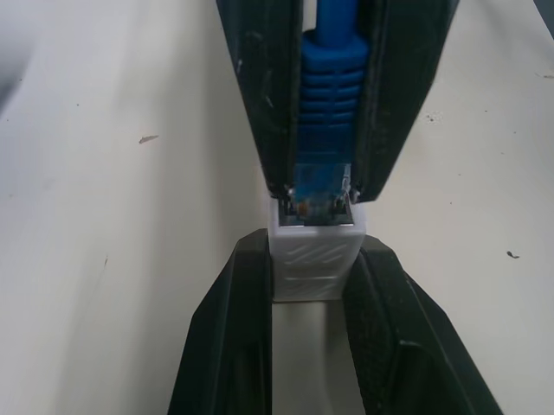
Q1. From the camera, how far is the surface at (399, 290)? [centimetres] Number only.
A1. 6.8

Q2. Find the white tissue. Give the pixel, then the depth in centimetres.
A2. White tissue not visible

Q3. nearer the camera? the surface at (108, 248) or the white coupler
A3. white coupler

Q4. How far is the surface at (373, 384) from me, looking through this camera? [centimetres] Number only.
A4. 6.6

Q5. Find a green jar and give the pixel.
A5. No green jar in this image

